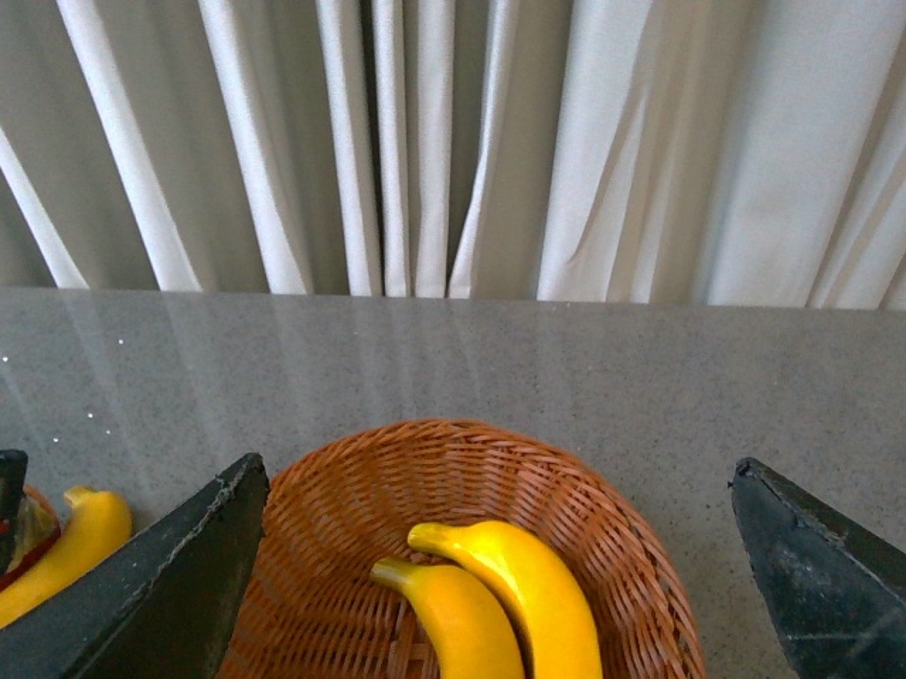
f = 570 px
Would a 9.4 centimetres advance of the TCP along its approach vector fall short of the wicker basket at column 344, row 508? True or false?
true

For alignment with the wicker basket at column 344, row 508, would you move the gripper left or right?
left

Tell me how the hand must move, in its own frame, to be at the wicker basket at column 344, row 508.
left 7.4 centimetres / down 18.5 centimetres / forward 16.9 centimetres

